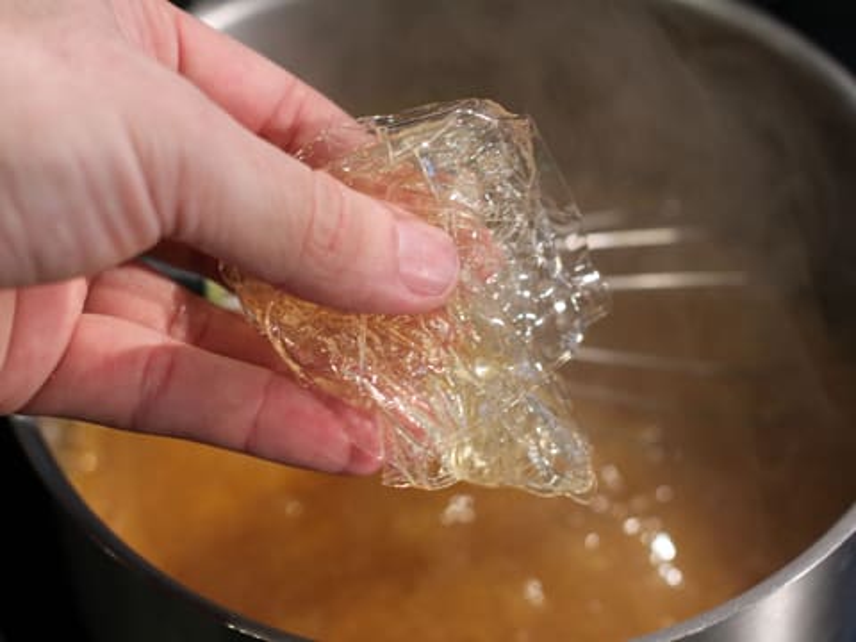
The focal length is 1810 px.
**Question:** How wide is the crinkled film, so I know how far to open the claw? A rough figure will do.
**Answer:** 80 mm

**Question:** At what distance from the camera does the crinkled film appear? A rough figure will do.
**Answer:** 383 mm

